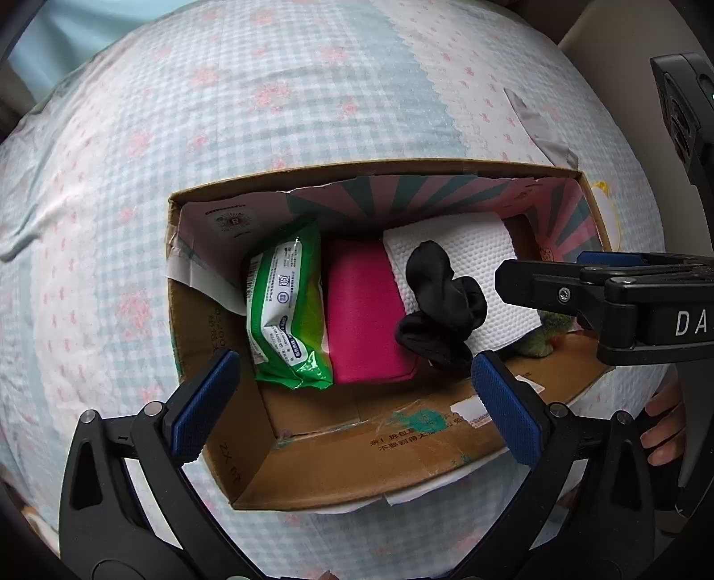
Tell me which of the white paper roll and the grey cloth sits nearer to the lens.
The white paper roll.
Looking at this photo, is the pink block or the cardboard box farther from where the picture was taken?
The pink block.
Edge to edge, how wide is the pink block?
53 millimetres.
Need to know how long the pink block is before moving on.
97 millimetres.
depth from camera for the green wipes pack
158 millimetres.
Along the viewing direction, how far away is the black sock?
153 millimetres.
